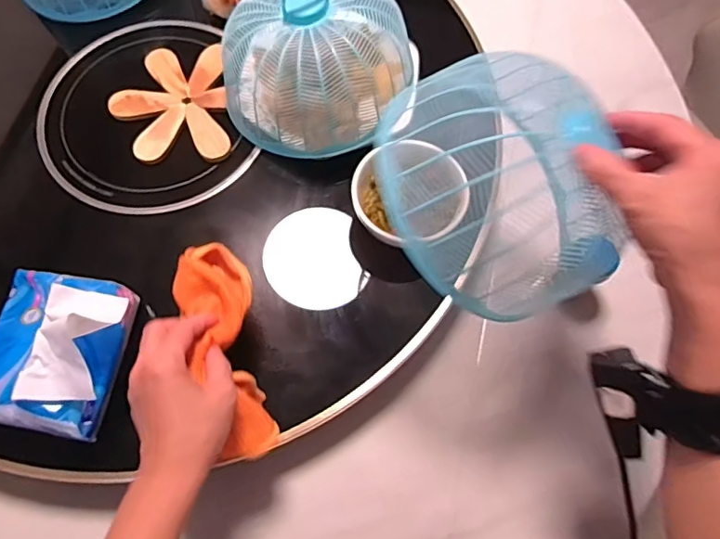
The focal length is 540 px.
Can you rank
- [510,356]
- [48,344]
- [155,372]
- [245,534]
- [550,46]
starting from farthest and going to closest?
[550,46], [510,356], [245,534], [48,344], [155,372]

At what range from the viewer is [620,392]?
38.0cm

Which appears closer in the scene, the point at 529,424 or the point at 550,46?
the point at 529,424

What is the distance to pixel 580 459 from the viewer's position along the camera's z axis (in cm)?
54.2

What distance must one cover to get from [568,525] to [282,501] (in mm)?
266

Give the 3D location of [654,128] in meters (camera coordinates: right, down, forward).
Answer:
(0.194, -0.094, 0.371)

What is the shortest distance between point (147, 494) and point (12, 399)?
0.17 metres

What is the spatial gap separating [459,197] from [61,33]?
1.914 ft

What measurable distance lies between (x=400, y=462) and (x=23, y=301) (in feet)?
1.29

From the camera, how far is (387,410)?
57.4 cm

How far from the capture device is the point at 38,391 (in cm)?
42.5

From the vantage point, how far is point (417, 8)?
0.76 m

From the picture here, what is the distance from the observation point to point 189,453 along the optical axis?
35.8 cm

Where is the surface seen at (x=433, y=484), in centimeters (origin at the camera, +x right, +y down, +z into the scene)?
(7.0, 21.2, 55.1)

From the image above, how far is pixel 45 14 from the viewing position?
64.5 cm

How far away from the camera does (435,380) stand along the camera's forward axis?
0.58 metres

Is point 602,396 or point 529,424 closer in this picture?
point 602,396

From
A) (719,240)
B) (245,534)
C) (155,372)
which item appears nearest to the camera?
(719,240)

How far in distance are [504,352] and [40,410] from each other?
0.43m

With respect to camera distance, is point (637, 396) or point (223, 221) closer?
point (637, 396)

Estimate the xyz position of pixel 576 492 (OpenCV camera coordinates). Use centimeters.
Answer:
(20.0, 20.7, 53.4)

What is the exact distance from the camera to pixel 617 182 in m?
0.35

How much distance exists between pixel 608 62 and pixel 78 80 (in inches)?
27.10
